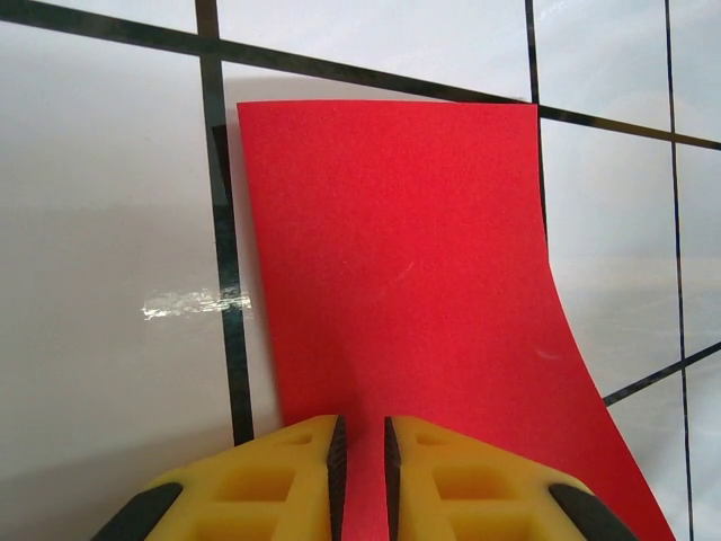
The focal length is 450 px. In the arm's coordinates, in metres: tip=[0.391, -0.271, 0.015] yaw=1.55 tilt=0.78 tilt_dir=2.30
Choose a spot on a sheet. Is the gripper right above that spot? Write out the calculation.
Sheet: pixel (394, 259)
Where the gripper would land: (350, 429)
Gap right in the image ≈ 0.012 m
Gap up in the image ≈ 0.037 m
Image right, in the arm's axes = (cos(yaw), sin(yaw)) = (cos(1.55), sin(1.55)) = (0.021, 1.000)
Image up, in the arm's axes = (-sin(yaw), cos(yaw)) = (-1.000, 0.021)
Move = gap right · image right + gap up · image up = 0.012 · (0.021, 1.000) + 0.037 · (-1.000, 0.021) = (-0.037, 0.013) m
Target = tip + move = (0.391, -0.271) + (-0.037, 0.013) = (0.354, -0.258) m
Length of the move = √((-0.037)² + 0.013²) = 0.039 m
Lined up (within 0.02 m)? 0.039 ≥ 0.02, so no
